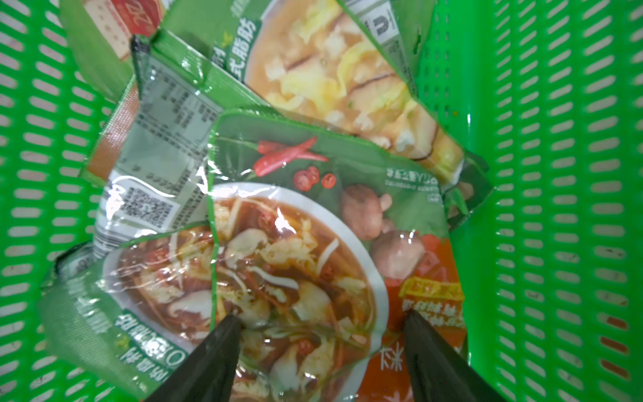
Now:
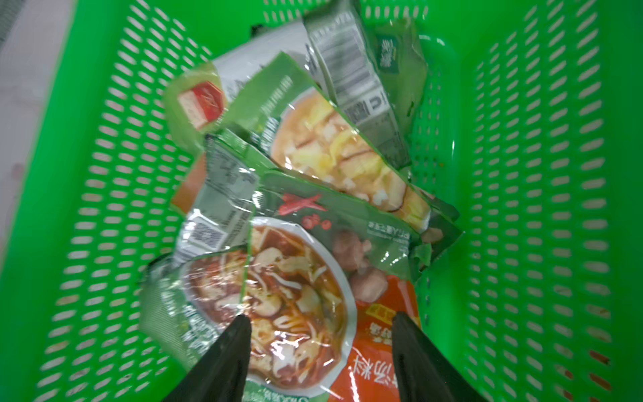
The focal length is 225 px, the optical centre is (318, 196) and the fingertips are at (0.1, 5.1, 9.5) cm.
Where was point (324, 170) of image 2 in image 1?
[328, 102]
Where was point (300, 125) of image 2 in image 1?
[292, 33]
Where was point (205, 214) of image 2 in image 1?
[140, 174]
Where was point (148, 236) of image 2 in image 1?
[58, 222]
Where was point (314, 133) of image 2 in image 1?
[313, 47]
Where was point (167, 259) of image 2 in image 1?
[85, 248]
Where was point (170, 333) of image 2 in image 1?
[101, 355]
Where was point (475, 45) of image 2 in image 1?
out of view
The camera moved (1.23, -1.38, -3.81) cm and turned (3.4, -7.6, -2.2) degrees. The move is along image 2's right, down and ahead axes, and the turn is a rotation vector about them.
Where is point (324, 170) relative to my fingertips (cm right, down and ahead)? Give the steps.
Match in image 1: (328, 102)
Lens distortion: small
Corrected for the turn = (328, 102) rotated by (-3.4, 7.6, 2.2) degrees = (361, 117)
Parallax in y = 117 − 170 = -53 px
Pixels from centre = 117 − 196 = -79 px
Depth = (focal length × move down − pixels from centre × move ahead) / parallax = (225 × (-1.38) − (-79) × (-3.81)) / (-53) = (-310.5 − 300.99) / (-53) = -611.49 / (-53) = 11.5 cm
Right of the camera = (x − centre x) × depth / focal length = (324 − 318) × 11.5 / 225 = 0.3 cm
Down from the camera = (y − centre y) × depth / focal length = (170 − 196) × 11.5 / 225 = -1.3 cm
Offset = (right, down, depth) − fingertips = (0.3, -1.3, 11.5) − (0.1, 5.1, 9.5) = (0.2, -6.4, 2.0) cm
Between the fingers? no
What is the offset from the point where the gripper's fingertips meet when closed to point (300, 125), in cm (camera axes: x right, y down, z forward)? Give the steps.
Match in image 1: (292, 33)
Lens distortion: small
Corrected for the turn = (292, 33) rotated by (-3.4, 7.6, 2.2) degrees = (328, 53)
Parallax in y = 53 − 125 = -72 px
Pixels from centre = 53 − 196 = -143 px
Depth = (focal length × move down − pixels from centre × move ahead) / parallax = (225 × (-1.38) − (-143) × (-3.81)) / (-72) = (-310.5 − 544.83) / (-72) = -855.33 / (-72) = 11.9 cm
Right of the camera ≈ -0.9 cm
Down from the camera ≈ -3.5 cm
Offset = (right, down, depth) − fingertips = (-0.9, -3.5, 11.9) − (0.1, 5.1, 9.5) = (-1.0, -8.6, 2.4) cm
Between the fingers? no
